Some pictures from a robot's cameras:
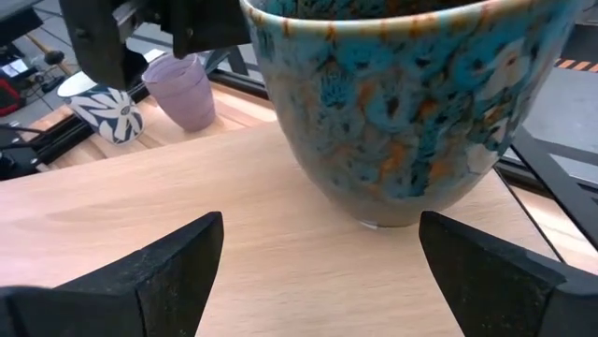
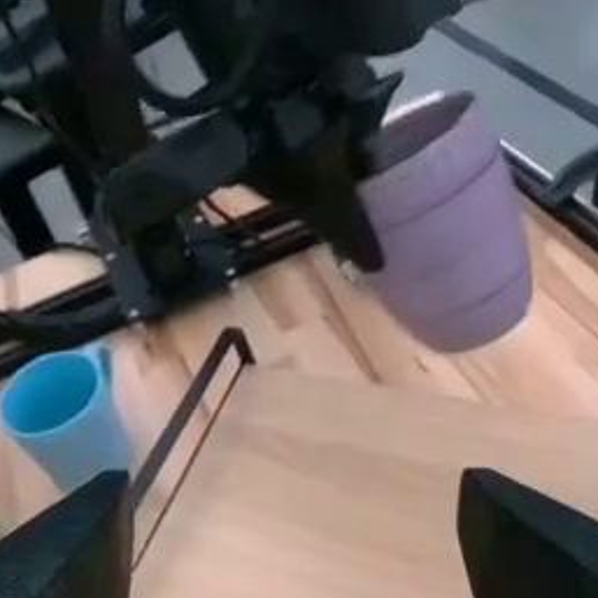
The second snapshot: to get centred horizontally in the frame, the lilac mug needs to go left.
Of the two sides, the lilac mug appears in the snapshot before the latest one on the left.
